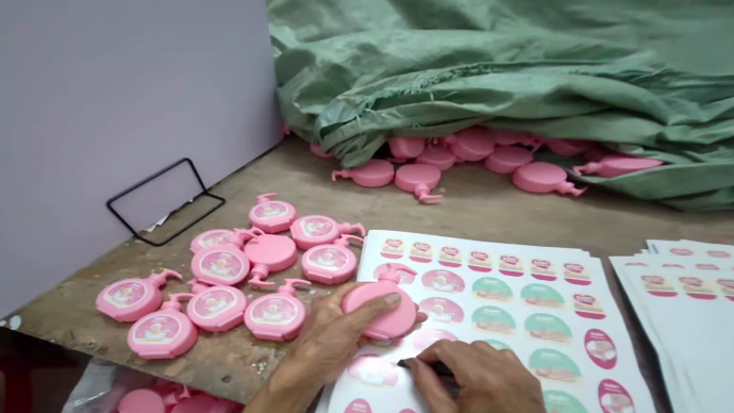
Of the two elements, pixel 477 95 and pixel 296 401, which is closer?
pixel 296 401

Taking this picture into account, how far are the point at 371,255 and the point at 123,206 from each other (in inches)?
13.13

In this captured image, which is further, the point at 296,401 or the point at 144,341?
the point at 144,341

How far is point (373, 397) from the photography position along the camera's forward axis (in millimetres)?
244

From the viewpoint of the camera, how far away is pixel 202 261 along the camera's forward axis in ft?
1.141

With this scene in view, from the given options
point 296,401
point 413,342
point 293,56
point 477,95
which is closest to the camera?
point 296,401

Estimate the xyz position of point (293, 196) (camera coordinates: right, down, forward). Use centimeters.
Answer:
(-11.5, -2.0, 53.0)

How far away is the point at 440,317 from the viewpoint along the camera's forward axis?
0.327 metres

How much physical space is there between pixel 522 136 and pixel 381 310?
497 mm

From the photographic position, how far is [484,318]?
1.087 ft

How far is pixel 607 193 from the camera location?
57.7 cm

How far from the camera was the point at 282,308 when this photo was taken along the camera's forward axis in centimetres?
31.6

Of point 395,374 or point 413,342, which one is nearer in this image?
point 395,374

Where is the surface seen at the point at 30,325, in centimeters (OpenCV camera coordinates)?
(-39.3, 17.6, 29.9)

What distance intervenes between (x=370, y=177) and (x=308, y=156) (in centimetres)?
14.2

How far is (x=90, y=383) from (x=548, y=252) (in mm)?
600

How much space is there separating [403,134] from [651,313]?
0.410 m

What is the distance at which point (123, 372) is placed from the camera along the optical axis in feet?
1.132

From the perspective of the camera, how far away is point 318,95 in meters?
0.559

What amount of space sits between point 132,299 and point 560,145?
688mm

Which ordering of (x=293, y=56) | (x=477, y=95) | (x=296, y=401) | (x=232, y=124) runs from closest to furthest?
(x=296, y=401)
(x=477, y=95)
(x=293, y=56)
(x=232, y=124)

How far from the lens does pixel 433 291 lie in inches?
13.96

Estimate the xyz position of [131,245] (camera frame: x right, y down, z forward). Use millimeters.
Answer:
(-335, 66, 425)
